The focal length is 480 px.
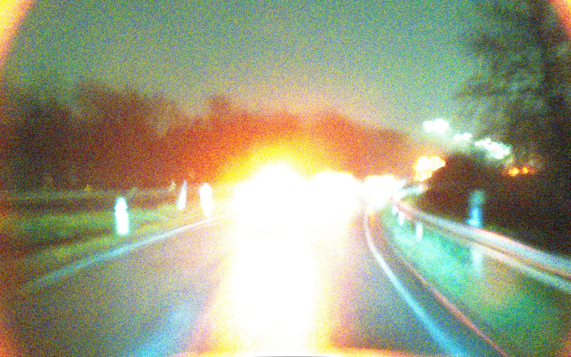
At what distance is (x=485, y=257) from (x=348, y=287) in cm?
266

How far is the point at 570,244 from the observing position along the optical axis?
25.0 feet

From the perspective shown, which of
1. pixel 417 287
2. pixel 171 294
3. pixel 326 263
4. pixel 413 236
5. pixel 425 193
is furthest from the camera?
pixel 425 193

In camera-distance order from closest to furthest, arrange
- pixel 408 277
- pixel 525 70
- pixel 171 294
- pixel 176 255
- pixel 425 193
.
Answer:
pixel 171 294, pixel 408 277, pixel 176 255, pixel 425 193, pixel 525 70

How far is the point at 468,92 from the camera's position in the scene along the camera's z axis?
3194cm

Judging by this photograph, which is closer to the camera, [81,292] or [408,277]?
[81,292]

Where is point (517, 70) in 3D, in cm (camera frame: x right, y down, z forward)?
(1370, -606, 2897)

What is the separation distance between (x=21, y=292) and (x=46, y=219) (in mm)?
10384

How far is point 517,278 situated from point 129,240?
8265mm

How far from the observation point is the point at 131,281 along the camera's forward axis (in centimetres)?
701

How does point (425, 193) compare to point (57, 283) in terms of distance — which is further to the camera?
point (425, 193)

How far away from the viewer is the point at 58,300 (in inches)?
236

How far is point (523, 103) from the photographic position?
97.5ft

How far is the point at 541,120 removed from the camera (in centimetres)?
1022

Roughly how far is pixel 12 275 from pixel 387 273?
575 centimetres

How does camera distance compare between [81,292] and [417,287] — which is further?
[417,287]

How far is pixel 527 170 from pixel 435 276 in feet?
14.2

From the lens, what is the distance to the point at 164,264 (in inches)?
329

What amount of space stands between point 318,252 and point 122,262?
3.68m

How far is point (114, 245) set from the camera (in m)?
10.4

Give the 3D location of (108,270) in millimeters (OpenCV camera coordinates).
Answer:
(-2921, 1447, 7718)

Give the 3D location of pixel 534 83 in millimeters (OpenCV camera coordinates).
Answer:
(15445, -5557, 30310)

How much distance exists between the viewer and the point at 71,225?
49.6 ft
